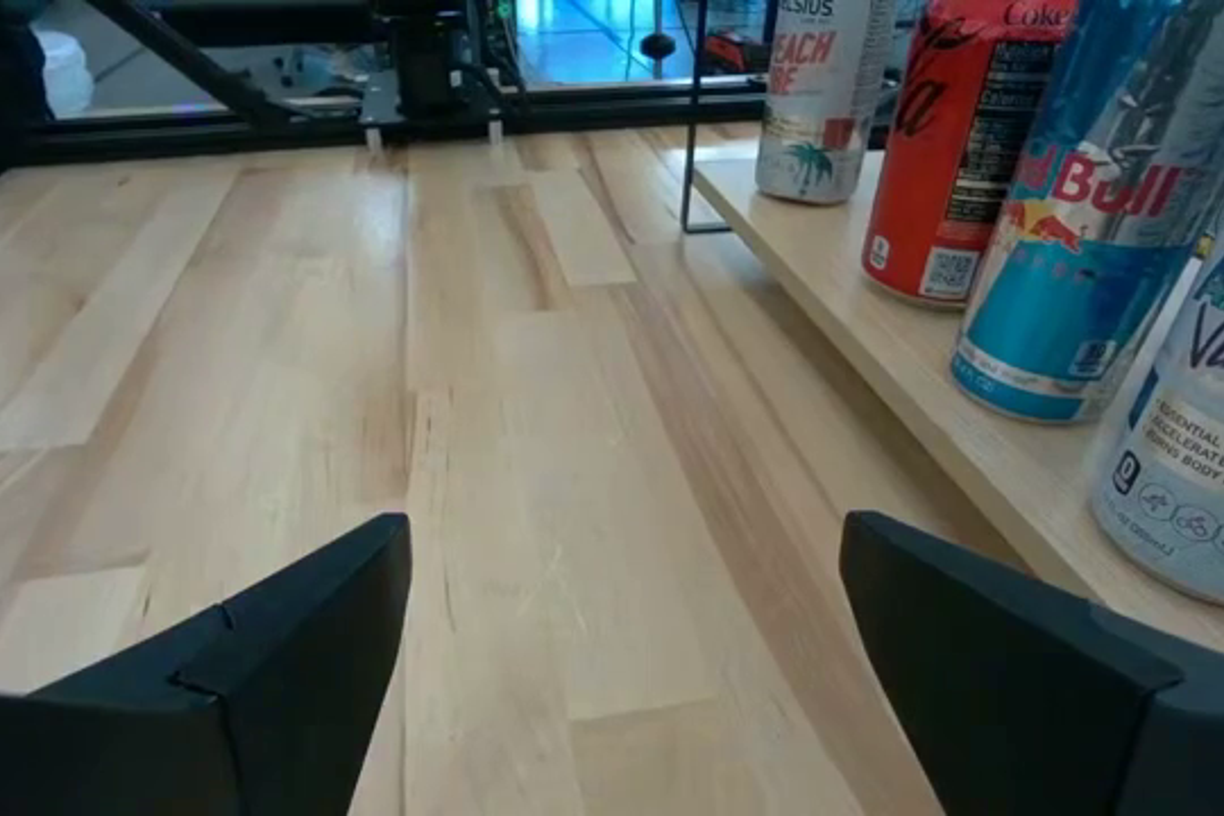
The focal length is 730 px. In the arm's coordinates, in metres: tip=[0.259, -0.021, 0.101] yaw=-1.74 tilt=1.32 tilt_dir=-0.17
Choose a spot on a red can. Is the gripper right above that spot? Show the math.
Red can: at (987, 41)
Going straight down, the gripper lands: below the picture
Gap right in the picture ≈ 0.132 m
Gap up in the picture ≈ 0.199 m
Picture right, in the arm's axes = (cos(yaw), sin(yaw)) = (cos(-1.74), sin(-1.74)) = (-0.168, -0.986)
Picture up, in the arm's axes = (-sin(yaw), cos(yaw)) = (0.986, -0.168)
Move = gap right × picture right + gap up × picture up = 0.132 × (-0.168, -0.986) + 0.199 × (0.986, -0.168) = (0.174, -0.164) m
New position = tip + move = (0.259, -0.021) + (0.174, -0.164) = (0.433, -0.185) m
Distance to move = √(0.174² + (-0.164)²) = 0.239 m
Lined up (within 0.02 m)? 0.239 ≥ 0.02, so no
